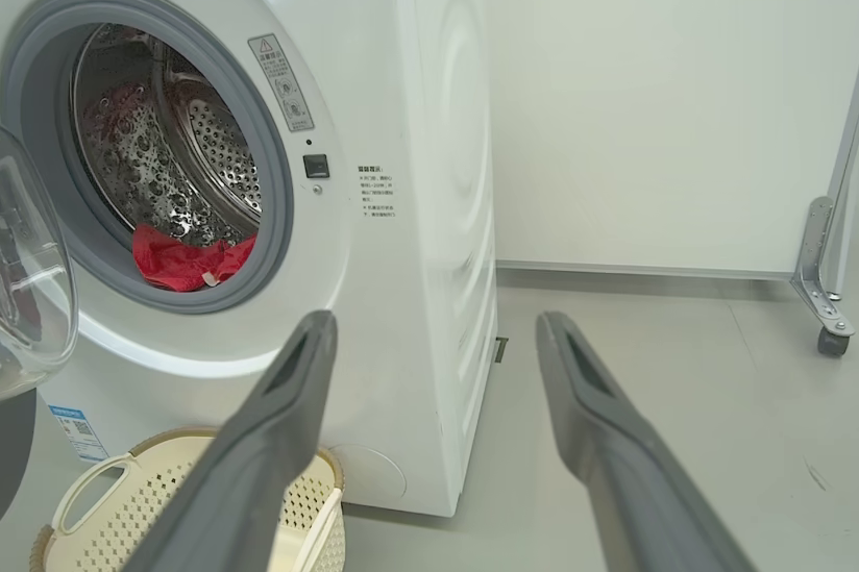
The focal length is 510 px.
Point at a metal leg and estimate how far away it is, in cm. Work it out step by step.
Location: (836, 328)
Edge pixels: (808, 215), (830, 355)
Size in pixels = √((830 - 808)² + (355 - 215)²) = 142 px
Actual size ≈ 24.6 cm
Depth = focal length × actual size / size in pixels = 510 × 24.6 / 142 = 88.4 cm
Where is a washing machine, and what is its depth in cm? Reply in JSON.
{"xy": [294, 13], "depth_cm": 36.9}
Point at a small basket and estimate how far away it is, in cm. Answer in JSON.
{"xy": [80, 552], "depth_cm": 52.8}
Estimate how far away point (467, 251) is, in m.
0.638
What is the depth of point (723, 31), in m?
0.761
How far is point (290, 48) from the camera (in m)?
0.398
